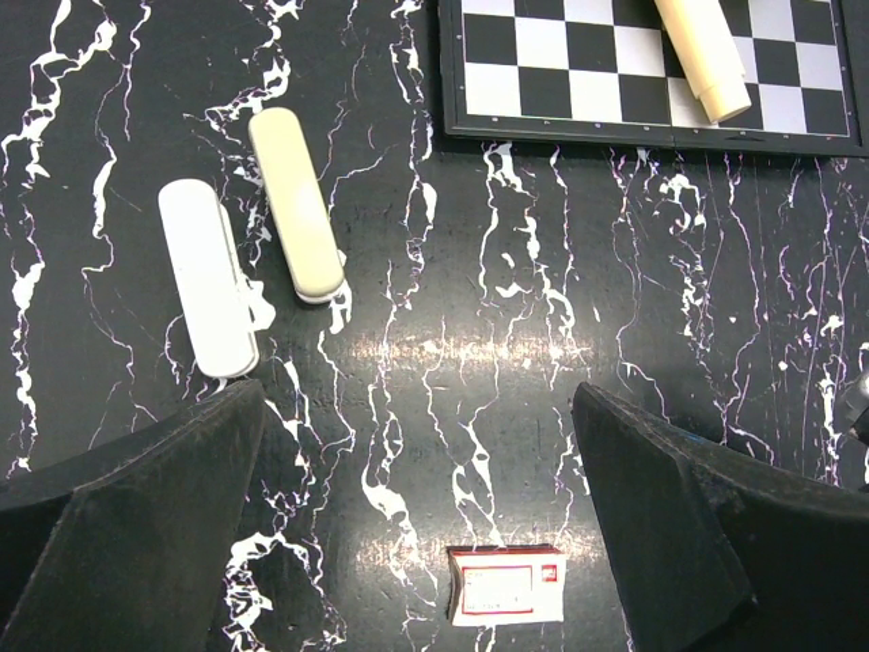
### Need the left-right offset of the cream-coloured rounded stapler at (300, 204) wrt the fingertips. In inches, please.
left 2.6 in

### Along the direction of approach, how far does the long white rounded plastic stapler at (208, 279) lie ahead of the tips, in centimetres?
11.4 cm

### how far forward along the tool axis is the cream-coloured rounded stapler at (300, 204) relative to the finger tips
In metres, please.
0.154 m

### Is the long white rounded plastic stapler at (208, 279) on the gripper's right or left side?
left

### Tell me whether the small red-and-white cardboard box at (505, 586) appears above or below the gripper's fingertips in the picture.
below

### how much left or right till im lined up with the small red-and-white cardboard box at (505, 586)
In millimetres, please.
right 49 mm

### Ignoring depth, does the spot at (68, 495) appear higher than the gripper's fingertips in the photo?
no

